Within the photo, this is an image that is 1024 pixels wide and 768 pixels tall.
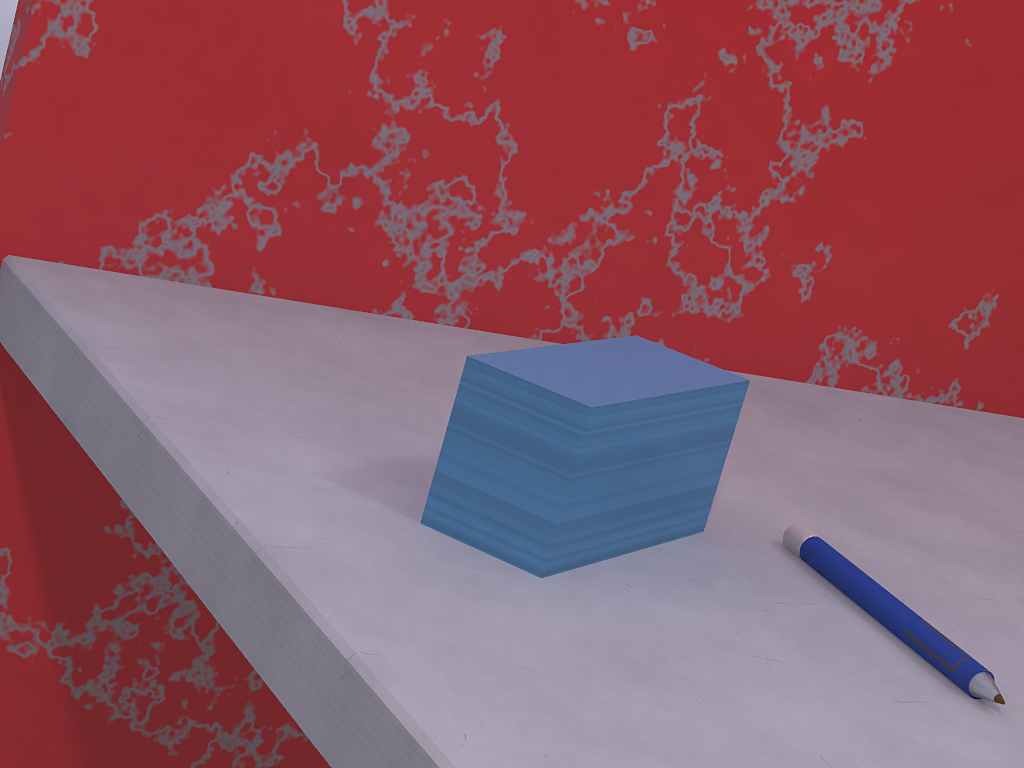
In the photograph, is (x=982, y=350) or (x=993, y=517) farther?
(x=982, y=350)

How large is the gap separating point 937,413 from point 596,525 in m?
0.41

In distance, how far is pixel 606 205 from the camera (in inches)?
40.25

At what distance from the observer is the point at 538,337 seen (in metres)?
1.03

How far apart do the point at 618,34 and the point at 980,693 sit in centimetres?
37.4

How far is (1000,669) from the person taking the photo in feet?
2.49

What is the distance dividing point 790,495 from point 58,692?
0.31 metres

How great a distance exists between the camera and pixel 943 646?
737mm

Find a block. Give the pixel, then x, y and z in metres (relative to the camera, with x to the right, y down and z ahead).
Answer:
(582,451), at (0.020, 0.019, 0.714)

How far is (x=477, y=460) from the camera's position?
2.392ft

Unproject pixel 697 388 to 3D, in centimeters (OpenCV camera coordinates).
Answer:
(5.8, 0.1, 77.1)

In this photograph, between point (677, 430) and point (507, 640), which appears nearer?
point (507, 640)

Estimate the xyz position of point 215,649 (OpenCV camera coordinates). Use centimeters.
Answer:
(-12.1, 10.8, 101.4)

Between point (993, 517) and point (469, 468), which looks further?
point (993, 517)

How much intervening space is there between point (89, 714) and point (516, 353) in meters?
0.34

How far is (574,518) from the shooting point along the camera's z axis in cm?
72.6

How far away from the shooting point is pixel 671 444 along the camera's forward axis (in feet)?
2.52

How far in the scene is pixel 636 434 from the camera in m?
0.74
